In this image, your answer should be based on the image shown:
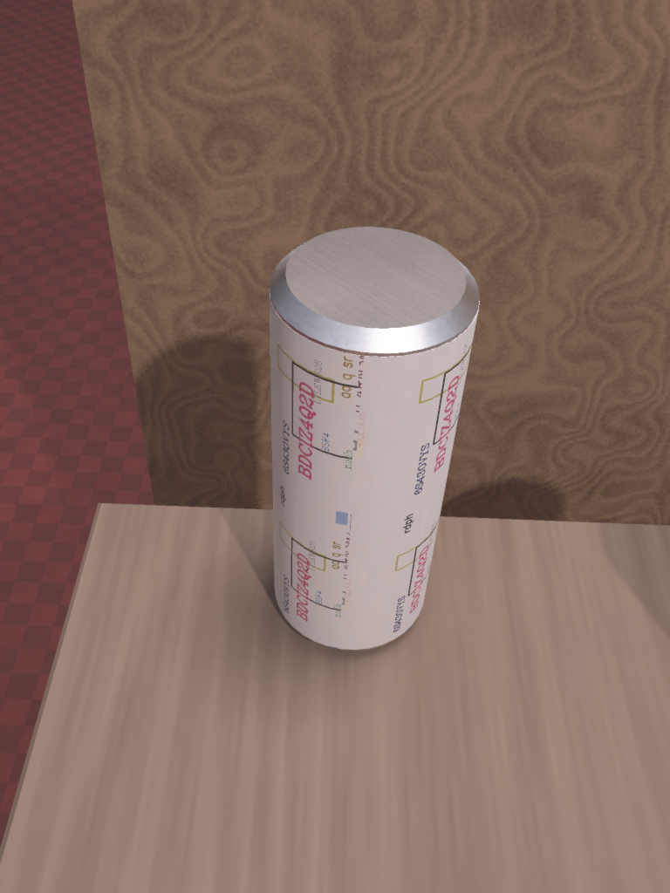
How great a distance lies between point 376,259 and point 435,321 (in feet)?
0.093

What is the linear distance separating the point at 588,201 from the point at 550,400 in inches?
4.39

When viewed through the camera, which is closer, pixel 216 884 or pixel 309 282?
pixel 309 282

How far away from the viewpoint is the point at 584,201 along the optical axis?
0.364m

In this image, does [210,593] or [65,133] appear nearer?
[210,593]

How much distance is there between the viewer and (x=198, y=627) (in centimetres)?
29.8

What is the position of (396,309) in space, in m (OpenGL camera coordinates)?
(0.015, 0.033, -0.206)

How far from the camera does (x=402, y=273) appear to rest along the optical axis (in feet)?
0.711

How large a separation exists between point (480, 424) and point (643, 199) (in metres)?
0.140

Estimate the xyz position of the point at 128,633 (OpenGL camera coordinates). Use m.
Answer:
(-0.070, -0.064, -0.295)

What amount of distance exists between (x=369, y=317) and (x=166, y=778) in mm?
153

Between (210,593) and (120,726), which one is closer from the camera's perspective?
(120,726)

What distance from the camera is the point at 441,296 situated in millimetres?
211

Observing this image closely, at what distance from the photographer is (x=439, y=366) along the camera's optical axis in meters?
0.209

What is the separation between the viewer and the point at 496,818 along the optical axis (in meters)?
0.255

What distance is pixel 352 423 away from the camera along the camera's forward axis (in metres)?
0.216

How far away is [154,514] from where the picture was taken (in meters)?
0.333
